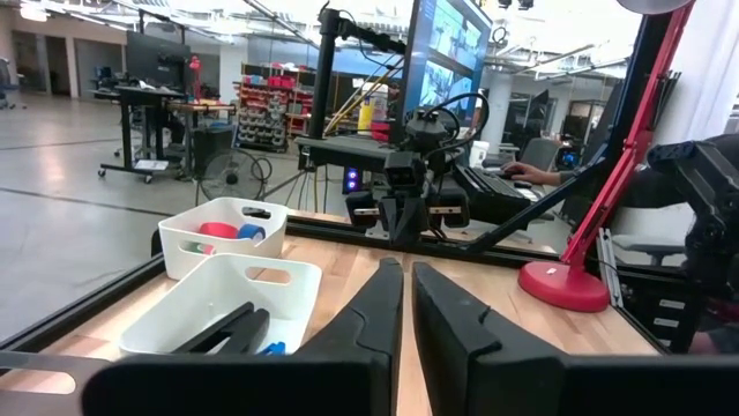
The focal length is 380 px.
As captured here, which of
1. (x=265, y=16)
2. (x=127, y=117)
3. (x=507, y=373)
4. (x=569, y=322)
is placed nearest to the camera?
(x=507, y=373)

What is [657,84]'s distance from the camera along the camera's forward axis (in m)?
0.556

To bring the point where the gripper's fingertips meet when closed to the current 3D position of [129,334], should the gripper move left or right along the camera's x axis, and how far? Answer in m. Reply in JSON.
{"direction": "left", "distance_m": 0.211}

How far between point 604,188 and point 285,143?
4.126m

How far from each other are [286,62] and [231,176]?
1.807 m

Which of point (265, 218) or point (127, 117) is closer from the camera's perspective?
point (265, 218)

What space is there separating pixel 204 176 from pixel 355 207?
3038mm

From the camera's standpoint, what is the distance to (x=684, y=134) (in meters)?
2.762

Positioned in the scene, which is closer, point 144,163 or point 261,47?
point 144,163

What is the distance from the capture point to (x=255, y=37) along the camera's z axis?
14.300ft

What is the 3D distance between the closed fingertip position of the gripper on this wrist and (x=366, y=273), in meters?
0.516

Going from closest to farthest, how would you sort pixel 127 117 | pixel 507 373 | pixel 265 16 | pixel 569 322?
pixel 507 373 → pixel 569 322 → pixel 127 117 → pixel 265 16

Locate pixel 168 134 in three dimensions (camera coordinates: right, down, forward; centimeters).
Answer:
(-203.6, -76.9, 369.4)

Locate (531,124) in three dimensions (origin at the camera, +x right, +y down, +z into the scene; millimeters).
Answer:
(1832, -1011, 4291)

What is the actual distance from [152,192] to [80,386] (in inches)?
130.12

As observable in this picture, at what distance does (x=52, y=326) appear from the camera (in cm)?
38.5

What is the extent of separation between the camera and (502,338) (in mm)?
63

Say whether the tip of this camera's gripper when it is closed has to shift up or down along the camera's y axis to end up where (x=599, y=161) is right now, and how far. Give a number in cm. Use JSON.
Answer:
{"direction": "up", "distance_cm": 10.8}

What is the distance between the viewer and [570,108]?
4248 mm

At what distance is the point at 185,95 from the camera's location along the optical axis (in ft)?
11.655

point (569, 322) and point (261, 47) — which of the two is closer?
point (569, 322)

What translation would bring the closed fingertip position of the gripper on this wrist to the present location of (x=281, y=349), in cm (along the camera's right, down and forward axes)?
(-10.6, 12.4, 27.9)

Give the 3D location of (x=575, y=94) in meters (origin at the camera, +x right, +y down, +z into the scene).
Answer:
(2.303, -1.337, 4.212)

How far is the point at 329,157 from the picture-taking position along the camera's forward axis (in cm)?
109.3

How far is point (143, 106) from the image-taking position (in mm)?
3414

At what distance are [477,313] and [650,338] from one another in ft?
2.013

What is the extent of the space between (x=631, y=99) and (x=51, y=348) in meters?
0.843
